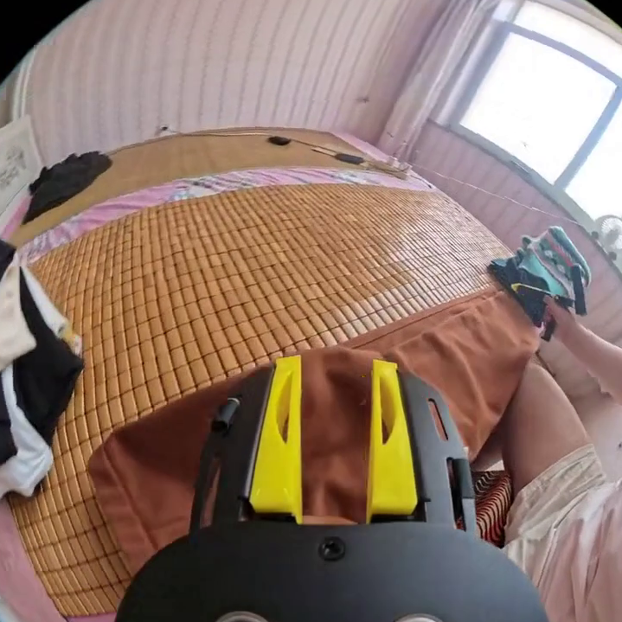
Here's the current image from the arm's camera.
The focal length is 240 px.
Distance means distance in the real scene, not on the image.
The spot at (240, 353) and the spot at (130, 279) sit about 13.4in from each other.
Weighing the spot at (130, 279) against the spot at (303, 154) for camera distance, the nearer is the spot at (130, 279).
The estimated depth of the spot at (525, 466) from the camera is 12.1in.
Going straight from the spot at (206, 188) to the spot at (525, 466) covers 49.0in.
